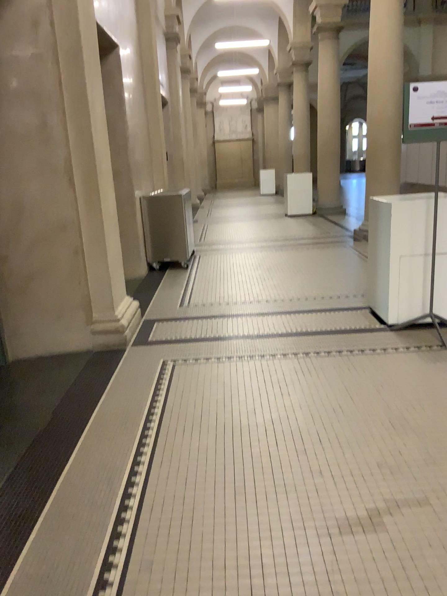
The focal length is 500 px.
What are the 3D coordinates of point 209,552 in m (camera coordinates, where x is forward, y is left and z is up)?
(1.83, 0.05, -0.94)

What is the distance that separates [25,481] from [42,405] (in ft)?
2.65

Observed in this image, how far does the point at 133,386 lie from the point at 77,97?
207 centimetres

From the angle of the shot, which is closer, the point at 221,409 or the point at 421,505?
the point at 421,505

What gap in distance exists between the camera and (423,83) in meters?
3.40

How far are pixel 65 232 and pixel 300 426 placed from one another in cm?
225

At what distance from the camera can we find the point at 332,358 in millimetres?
3518

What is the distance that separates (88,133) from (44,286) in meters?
1.18

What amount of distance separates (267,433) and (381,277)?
204 centimetres

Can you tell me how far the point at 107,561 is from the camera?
71.2 inches

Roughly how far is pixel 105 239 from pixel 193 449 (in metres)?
2.00

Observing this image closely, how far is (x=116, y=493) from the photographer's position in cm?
218

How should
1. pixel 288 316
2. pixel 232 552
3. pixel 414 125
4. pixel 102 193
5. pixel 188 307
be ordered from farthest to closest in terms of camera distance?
pixel 188 307
pixel 288 316
pixel 102 193
pixel 414 125
pixel 232 552

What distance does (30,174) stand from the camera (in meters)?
3.53

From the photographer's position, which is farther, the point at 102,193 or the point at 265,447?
the point at 102,193

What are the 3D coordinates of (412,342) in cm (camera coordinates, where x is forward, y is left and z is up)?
(372, -140, -34)

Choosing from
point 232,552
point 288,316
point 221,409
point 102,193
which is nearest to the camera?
point 232,552

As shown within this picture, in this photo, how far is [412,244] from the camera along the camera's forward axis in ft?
12.5

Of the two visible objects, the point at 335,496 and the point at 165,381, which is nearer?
the point at 335,496

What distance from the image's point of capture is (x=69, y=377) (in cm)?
344

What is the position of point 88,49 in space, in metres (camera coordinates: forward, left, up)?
(3.52, 0.96, 1.75)

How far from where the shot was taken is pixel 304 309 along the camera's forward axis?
4609mm

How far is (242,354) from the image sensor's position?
145 inches
